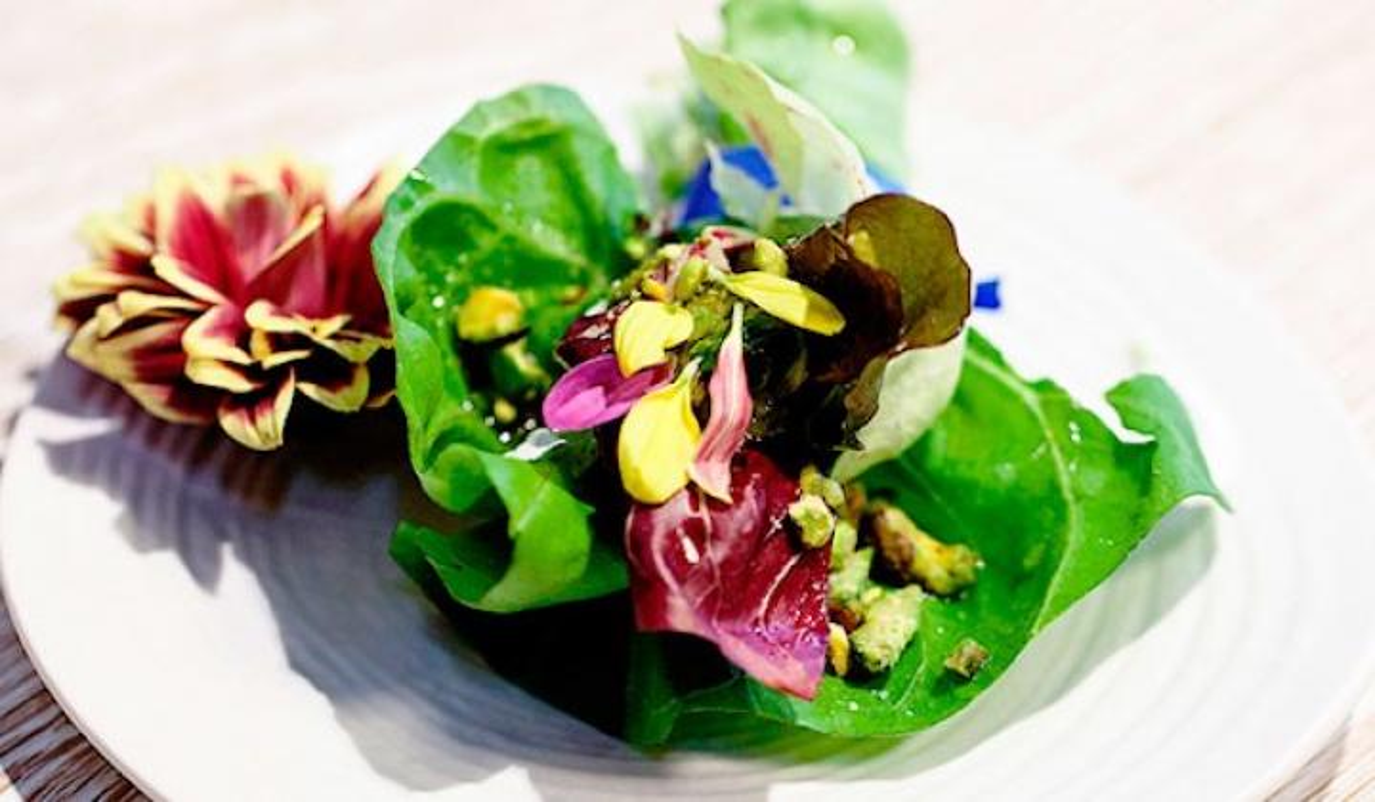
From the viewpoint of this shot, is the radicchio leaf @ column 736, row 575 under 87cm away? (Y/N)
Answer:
Y.
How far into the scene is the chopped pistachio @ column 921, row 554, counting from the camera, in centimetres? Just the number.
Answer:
44.1
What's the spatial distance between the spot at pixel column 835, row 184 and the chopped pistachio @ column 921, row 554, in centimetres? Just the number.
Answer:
6.3
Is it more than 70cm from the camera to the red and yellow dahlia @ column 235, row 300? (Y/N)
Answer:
N.
